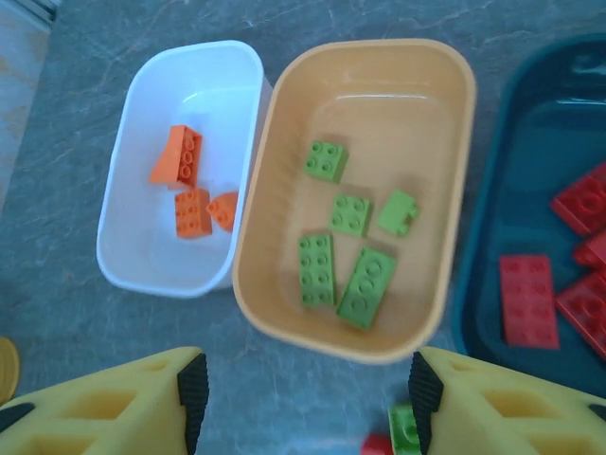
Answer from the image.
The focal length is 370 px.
Can you estimate how wide the orange tub actually is? In cm, please. Answer: 16.4 centimeters
hey which is further back, the orange tub or the small red studded plastic brick at column 581, row 302 Answer: The orange tub
Width of the light green lego at column 369, row 280 greater than 2 centimeters? Answer yes or no. Answer: Yes
Depth check: which is nearer the camera, the light green lego at column 369, row 280 or the red lego at column 526, row 288? Answer: The red lego
Measure the orange tub for me, longest side. In cm, please. Answer: 24.4 centimeters
So how long's the light green lego at column 369, row 280? In cm, please. Answer: 6.4 centimeters
how long is the red lego at column 526, row 288 actually, not in the image
In cm, please. Answer: 6.4 centimeters
